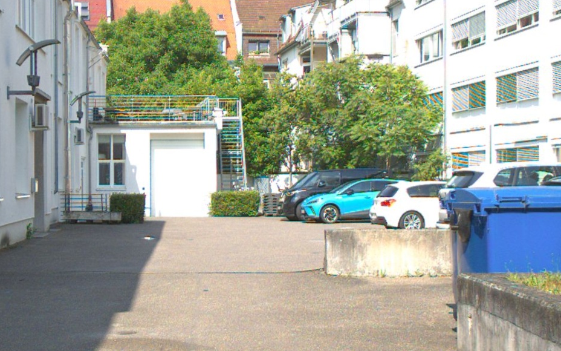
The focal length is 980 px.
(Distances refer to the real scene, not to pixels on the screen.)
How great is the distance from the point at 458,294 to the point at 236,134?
4405 cm

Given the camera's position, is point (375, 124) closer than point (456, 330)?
No

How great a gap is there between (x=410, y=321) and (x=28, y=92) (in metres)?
15.2

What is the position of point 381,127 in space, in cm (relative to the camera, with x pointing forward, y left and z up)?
(4900, -494, 223)

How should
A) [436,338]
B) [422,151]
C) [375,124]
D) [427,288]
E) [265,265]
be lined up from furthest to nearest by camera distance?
1. [422,151]
2. [375,124]
3. [265,265]
4. [427,288]
5. [436,338]

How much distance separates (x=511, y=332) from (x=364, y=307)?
510 cm

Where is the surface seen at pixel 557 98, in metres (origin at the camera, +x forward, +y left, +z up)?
(40.17, -10.89, 2.89)

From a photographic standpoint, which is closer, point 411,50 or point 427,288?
point 427,288

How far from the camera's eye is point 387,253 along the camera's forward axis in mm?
15248

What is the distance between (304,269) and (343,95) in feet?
124

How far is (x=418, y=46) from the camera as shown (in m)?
56.3

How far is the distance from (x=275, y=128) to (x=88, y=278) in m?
38.0

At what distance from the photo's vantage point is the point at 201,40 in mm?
75207

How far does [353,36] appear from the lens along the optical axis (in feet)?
194

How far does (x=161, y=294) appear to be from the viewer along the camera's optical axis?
12.6 meters

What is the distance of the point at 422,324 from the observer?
10071mm

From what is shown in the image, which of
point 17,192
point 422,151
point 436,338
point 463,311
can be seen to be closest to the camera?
point 463,311

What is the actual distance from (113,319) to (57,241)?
11545mm

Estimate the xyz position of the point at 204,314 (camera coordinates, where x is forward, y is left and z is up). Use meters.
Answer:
(11.01, 0.86, -1.50)

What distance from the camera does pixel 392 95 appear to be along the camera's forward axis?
1983 inches

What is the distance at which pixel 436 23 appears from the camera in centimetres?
5232

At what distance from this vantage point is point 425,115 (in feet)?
165

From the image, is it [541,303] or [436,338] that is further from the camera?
[436,338]
